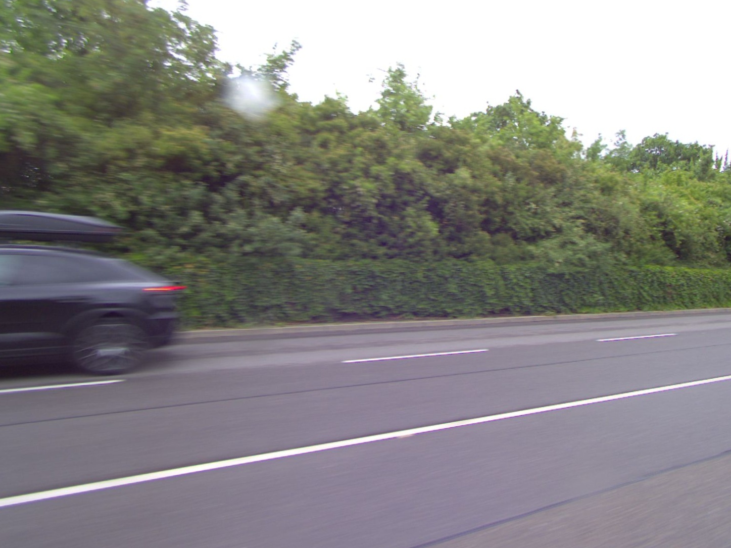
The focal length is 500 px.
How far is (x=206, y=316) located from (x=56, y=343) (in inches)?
70.8

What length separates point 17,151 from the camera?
9.94 metres

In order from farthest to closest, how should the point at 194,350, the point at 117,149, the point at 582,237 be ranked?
the point at 582,237
the point at 117,149
the point at 194,350

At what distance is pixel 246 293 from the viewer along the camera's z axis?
11098 mm

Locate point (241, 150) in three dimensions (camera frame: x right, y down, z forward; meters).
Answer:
(-2.94, -2.82, 12.07)

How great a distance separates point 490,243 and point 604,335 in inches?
194

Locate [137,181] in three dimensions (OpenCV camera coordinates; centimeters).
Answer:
(-466, -183, 1058)

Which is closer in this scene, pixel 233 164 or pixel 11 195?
pixel 11 195

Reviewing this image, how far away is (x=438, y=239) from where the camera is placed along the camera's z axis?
45.6 ft

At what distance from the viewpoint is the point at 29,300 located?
21.0 ft

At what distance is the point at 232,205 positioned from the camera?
11707 mm

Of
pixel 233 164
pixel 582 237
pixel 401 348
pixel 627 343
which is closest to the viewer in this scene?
pixel 401 348

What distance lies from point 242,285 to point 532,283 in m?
8.60

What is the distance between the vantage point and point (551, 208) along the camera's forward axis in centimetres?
1656

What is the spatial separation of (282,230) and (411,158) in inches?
154

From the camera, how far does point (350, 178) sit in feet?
41.2

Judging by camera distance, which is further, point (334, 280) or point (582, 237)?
point (582, 237)

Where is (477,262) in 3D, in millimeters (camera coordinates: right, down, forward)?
(3194, -325, 14013)

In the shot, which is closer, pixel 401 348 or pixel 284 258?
pixel 401 348

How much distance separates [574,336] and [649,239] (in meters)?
11.1

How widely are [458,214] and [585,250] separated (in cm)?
526

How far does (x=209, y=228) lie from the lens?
11.3 meters

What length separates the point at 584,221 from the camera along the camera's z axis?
17.2 meters
